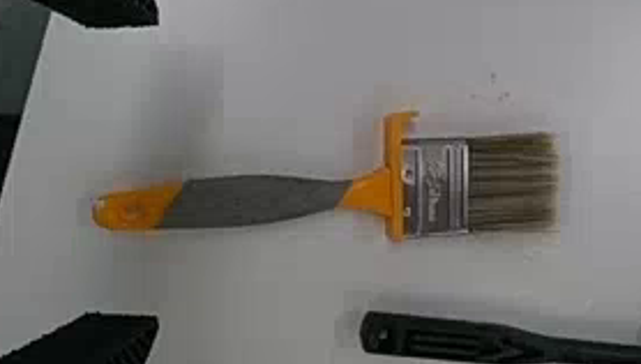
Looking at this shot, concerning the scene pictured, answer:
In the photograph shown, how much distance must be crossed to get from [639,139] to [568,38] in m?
0.073

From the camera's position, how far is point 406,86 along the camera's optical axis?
9.92 inches

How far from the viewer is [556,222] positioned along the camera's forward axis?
10.68 inches

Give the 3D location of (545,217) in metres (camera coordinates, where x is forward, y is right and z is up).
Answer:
(0.254, 0.117, -0.019)

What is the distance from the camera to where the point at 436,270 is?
10.45 inches

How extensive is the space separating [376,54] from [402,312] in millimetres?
135

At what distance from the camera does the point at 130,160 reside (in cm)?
23.9

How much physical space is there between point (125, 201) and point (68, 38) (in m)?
0.079

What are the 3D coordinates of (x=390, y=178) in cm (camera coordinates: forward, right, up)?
(24.4, 3.5, 0.2)

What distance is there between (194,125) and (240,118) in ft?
0.072

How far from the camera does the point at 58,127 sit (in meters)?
0.234

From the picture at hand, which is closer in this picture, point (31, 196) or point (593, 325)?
point (31, 196)

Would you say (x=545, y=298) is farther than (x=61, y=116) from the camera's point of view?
Yes

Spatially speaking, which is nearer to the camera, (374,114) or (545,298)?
(374,114)

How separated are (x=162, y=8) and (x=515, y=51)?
178 mm

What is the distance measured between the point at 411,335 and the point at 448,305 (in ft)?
0.101

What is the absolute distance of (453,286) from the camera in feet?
0.878

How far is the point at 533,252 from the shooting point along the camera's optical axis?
272 millimetres

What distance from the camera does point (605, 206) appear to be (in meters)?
0.275

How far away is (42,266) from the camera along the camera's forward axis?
0.240 metres

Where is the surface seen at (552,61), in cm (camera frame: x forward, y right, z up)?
(26.1, 12.5, 6.5)
